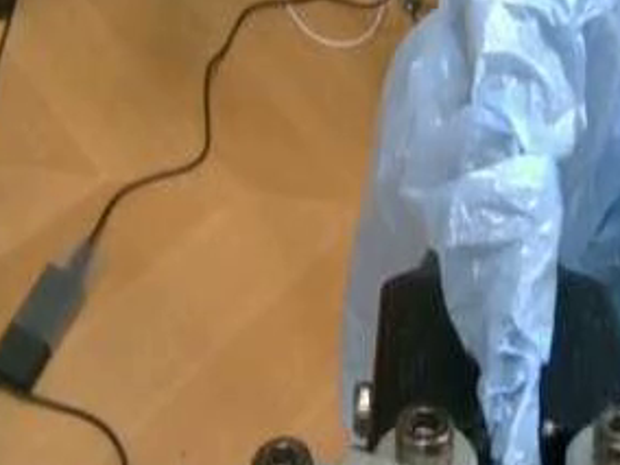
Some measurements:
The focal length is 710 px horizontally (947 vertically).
What distance separates point <581, 356> from the camera? Measure in cm. Tell me briefly.
=> Its depth is about 10.0 cm.
Who is nearer to the camera, point <302, 204> or point <175, 3>? Tell me briefly.
=> Pretty sure it's point <302, 204>.
Find the depth of point <188, 433>. Measure in cm. Tell me briefly.
=> I'd say 94.4 cm.
Which object has the greater depth, point <75, 350> or point <149, 138>? Tell me briefly.
=> Point <149, 138>, it's more distant.
Point <116, 193>: more than 50 cm from the lens or not? Answer yes or no.
=> Yes.
